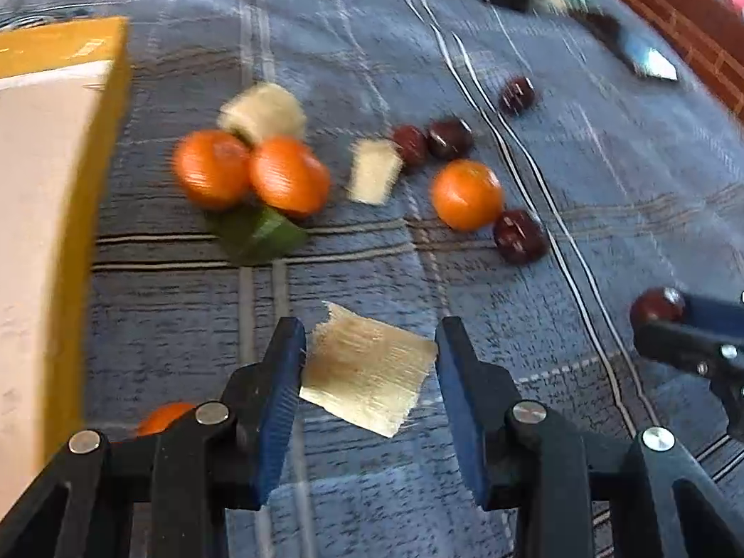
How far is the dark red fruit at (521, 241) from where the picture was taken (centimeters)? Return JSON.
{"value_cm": 19.4}
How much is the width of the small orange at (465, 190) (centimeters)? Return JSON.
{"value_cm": 3.5}
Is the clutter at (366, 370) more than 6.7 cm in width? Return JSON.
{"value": false}
